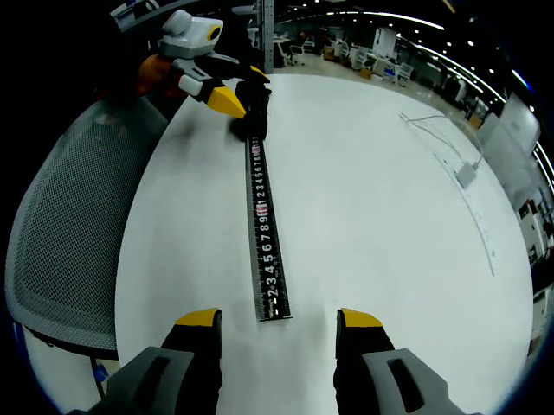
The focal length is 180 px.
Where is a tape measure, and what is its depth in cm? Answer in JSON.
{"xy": [268, 274], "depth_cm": 13.8}
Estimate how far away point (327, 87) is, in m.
0.348
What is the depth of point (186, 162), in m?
0.222
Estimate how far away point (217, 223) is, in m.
0.177
